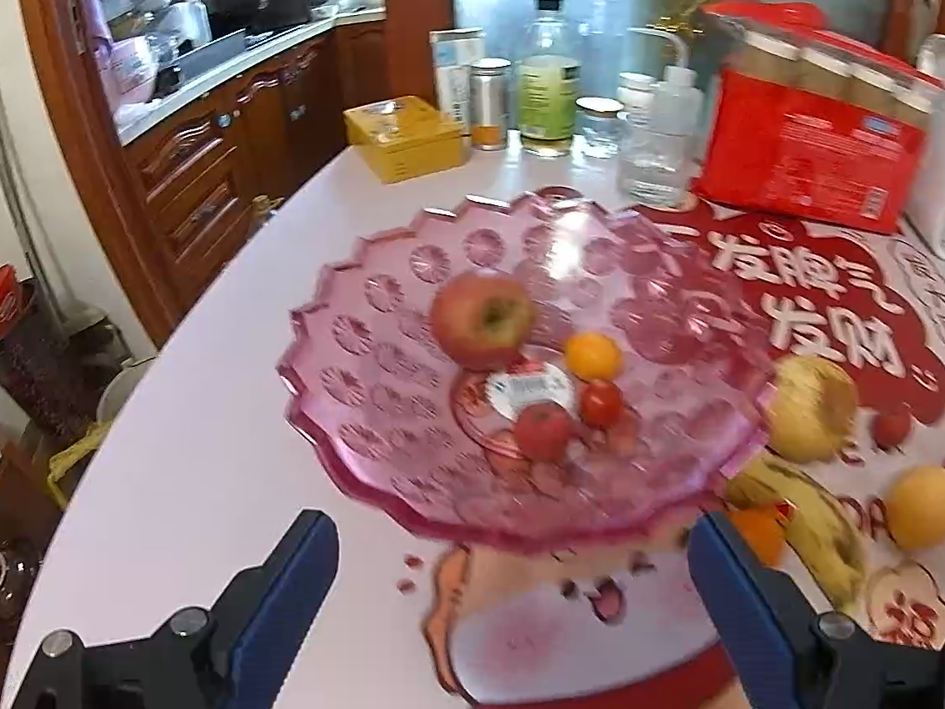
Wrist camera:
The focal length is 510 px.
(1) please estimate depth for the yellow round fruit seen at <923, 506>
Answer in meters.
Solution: 0.219m from the camera.
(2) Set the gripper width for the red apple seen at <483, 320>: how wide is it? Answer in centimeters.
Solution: 6.1cm or so.
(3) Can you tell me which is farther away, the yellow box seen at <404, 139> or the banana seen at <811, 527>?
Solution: I think the yellow box.
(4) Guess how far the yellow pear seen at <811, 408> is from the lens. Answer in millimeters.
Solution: 254mm.
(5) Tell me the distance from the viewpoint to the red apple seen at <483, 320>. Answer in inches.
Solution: Its depth is about 11.9in.
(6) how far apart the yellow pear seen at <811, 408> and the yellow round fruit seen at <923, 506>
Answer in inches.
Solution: My estimate is 3.8in.
